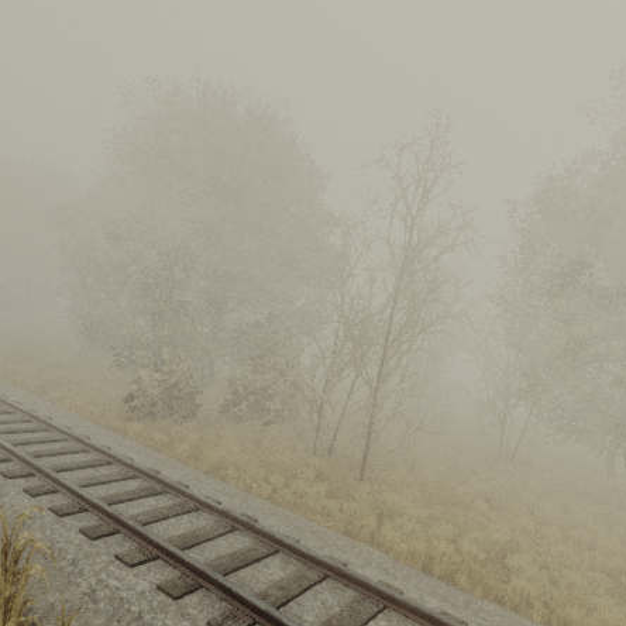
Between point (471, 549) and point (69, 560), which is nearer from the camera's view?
point (69, 560)

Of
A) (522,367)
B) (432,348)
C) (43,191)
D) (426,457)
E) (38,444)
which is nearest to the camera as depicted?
(38,444)

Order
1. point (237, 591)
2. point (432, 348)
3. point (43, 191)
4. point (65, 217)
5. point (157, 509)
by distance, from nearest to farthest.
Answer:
point (237, 591)
point (157, 509)
point (432, 348)
point (65, 217)
point (43, 191)

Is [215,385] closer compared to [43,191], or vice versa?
[215,385]

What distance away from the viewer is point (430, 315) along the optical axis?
23.2 meters

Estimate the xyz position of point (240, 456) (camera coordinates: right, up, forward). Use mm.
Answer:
(-2000, -4062, 12858)

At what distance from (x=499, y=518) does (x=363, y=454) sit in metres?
4.23

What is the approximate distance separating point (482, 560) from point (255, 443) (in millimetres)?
9441

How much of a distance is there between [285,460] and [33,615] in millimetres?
8327

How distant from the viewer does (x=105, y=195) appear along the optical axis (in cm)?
3438

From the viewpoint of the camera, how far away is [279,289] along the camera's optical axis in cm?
2376

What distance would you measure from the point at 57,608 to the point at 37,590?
50 cm

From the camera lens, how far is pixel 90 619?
5476mm

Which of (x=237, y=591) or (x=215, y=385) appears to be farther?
(x=215, y=385)

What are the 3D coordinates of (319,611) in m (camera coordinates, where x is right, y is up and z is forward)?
(0.10, -3.95, 5.88)

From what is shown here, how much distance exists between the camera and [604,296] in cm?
1339

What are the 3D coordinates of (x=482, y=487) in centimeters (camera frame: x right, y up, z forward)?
(510, -522, 1297)

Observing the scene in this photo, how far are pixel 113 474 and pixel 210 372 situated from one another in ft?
52.2

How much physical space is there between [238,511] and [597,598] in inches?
276

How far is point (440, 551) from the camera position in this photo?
8153 mm

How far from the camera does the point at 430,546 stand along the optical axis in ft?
28.9

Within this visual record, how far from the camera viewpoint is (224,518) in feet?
26.7
